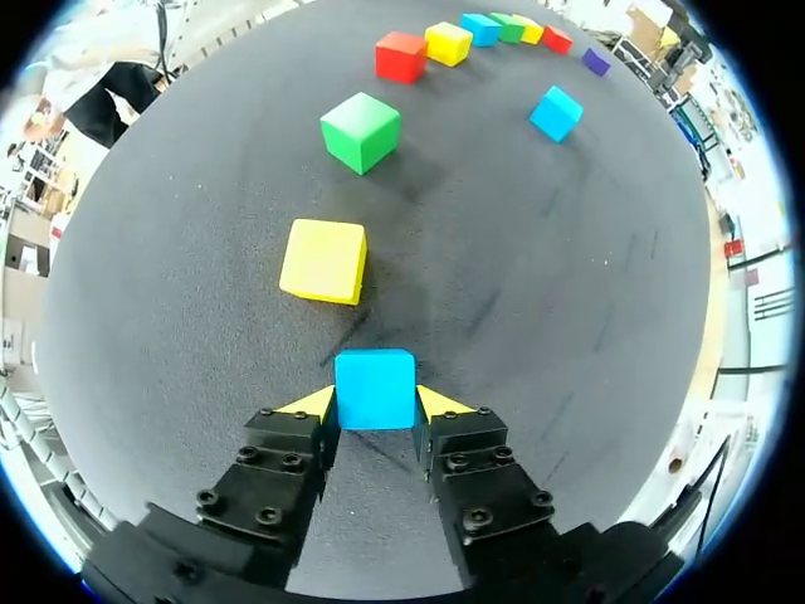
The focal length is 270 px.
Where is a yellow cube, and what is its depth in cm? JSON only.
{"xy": [325, 261], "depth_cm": 9.8}
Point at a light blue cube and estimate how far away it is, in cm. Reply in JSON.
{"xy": [375, 379], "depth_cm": 9.2}
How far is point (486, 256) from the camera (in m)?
0.13
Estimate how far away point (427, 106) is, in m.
0.14
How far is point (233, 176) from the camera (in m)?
0.14
